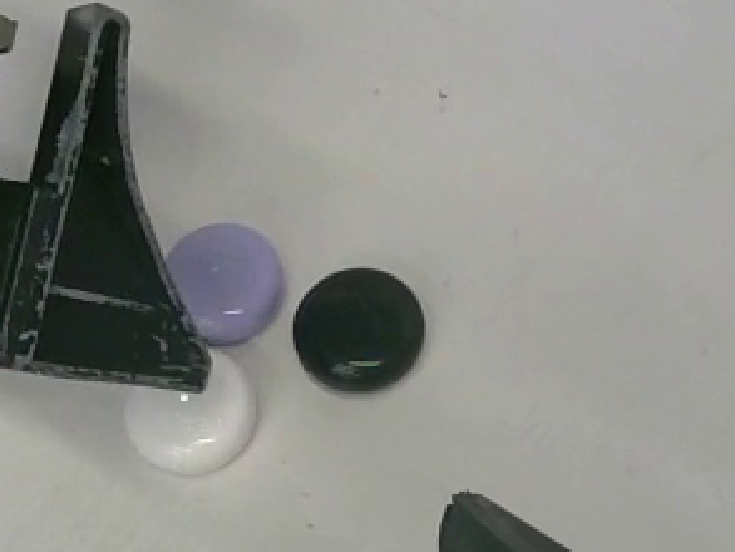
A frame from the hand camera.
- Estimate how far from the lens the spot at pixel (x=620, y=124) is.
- about 42.3cm
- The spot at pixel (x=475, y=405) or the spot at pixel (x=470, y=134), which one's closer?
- the spot at pixel (x=475, y=405)
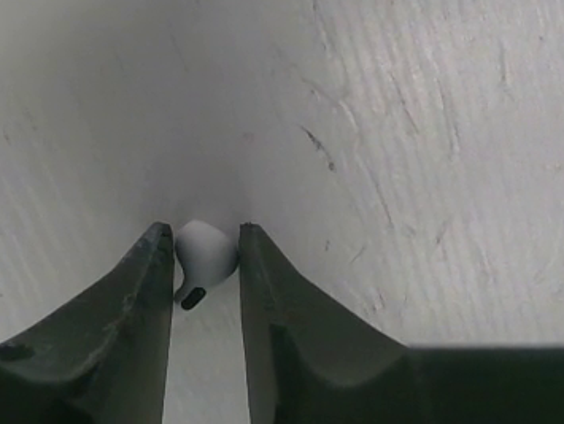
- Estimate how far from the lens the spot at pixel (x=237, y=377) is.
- about 16.6cm
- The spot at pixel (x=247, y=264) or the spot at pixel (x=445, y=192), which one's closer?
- the spot at pixel (x=247, y=264)
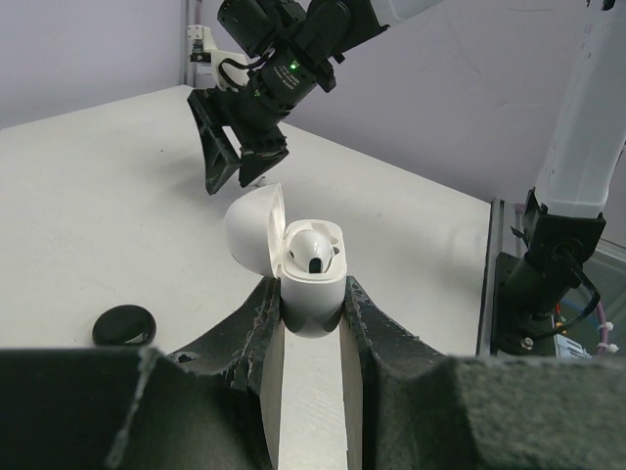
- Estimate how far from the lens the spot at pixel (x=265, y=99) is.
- about 42.4cm
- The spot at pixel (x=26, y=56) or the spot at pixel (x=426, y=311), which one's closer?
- the spot at pixel (x=426, y=311)
